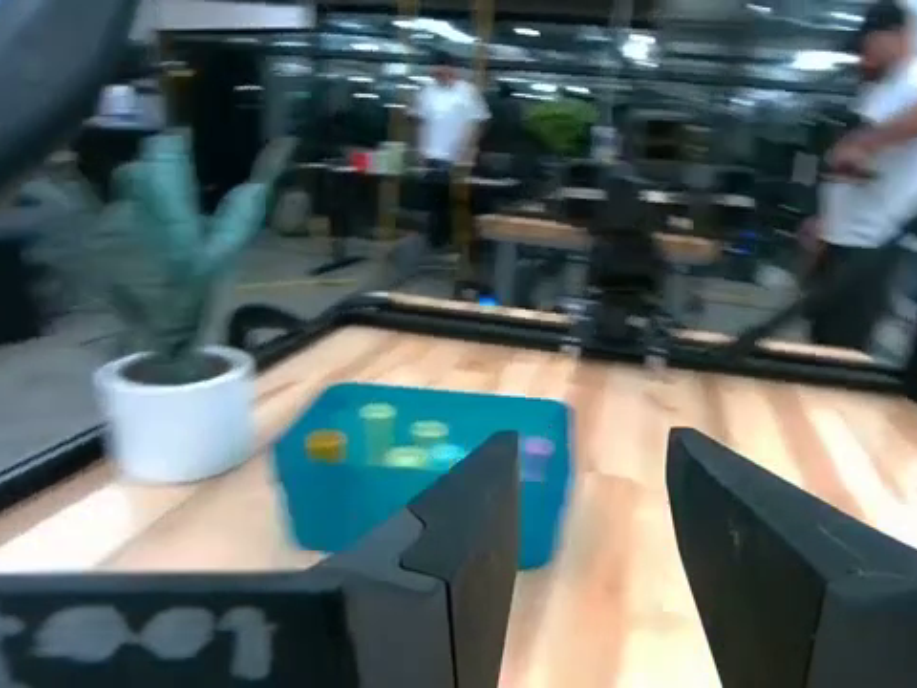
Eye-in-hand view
For alignment with the white pot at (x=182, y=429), would you move the gripper left or right? Answer in a sentence.
Answer: I'd say left.
